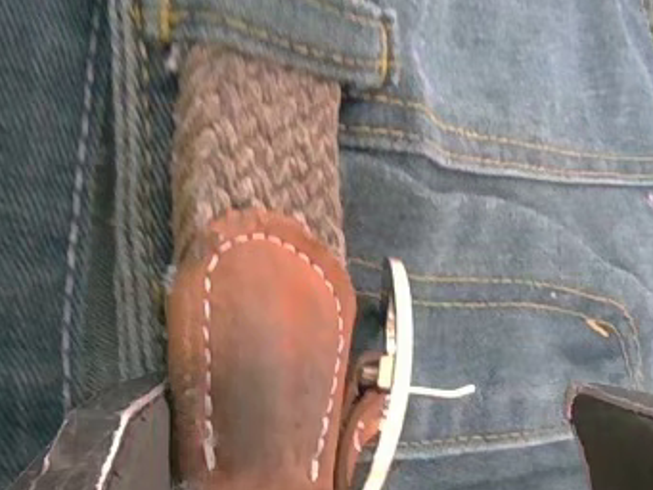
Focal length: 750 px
Comparing the silvery buckle at <393, 378> with the spot at pixel <422, 18>, the nearer to the camera is the silvery buckle at <393, 378>.
The distance between the lens and the spot at pixel <299, 148> is 11.5 cm.
A straight line from the braided belt at <265, 144> to the silvery buckle at <393, 378> would be 4.1 cm long.
The camera sees the braided belt at <265, 144> at a depth of 11.0 cm.
The spot at pixel <255, 311> lies at roughly 10.2 cm from the camera.
